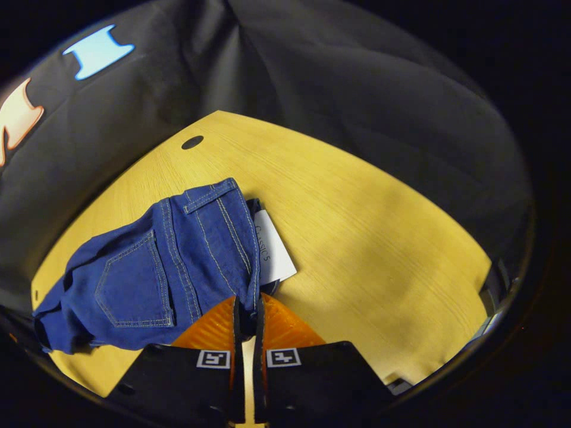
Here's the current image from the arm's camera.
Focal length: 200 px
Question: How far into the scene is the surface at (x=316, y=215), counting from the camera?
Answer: 20.4 centimetres or so.

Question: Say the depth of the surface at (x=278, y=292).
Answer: About 15.8 centimetres.

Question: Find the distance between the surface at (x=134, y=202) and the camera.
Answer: I'd estimate 27.9 centimetres.

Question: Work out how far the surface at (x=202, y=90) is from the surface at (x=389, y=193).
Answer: They're about 60.0 centimetres apart.

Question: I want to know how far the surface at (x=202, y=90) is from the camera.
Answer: Around 44.1 centimetres.

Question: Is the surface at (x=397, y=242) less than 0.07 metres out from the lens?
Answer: no

